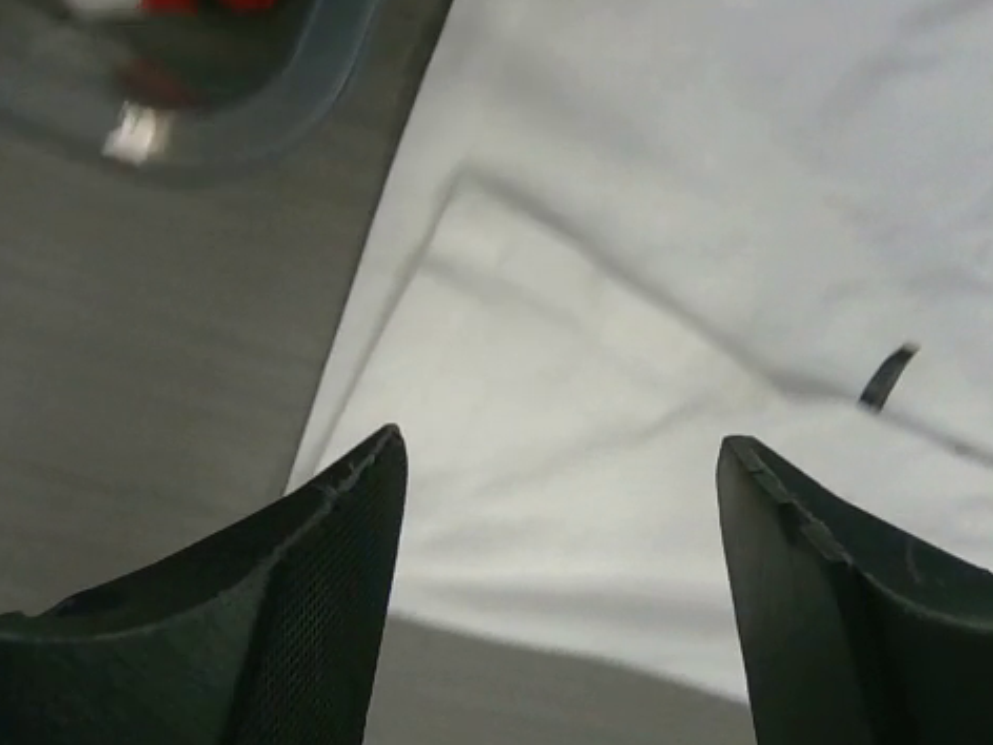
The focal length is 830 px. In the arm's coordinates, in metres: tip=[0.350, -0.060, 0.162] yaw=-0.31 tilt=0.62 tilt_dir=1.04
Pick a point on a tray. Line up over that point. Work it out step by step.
Tray: pixel (314, 74)
Going straight down, the gripper lands at: (506, 287)
Offset right in the image ≈ -0.048 m
Offset up in the image ≈ 0.068 m
Image right, in the arm's axes = (cos(yaw), sin(yaw)) = (cos(-0.31), sin(-0.31)) = (0.952, -0.305)
Image up, in the arm's axes = (-sin(yaw), cos(yaw)) = (0.305, 0.952)
Move = offset right * image right + offset up * image up = -0.048 * (0.952, -0.305) + 0.068 * (0.305, 0.952) = (-0.025, 0.079) m
Target = tip + move = (0.350, -0.060) + (-0.025, 0.079) = (0.325, 0.019) m
Length of the move = sqrt((-0.025)^2 + 0.079^2) = 0.083 m
Lined up already (within 0.02 m)? 0.083 >= 0.02, so no
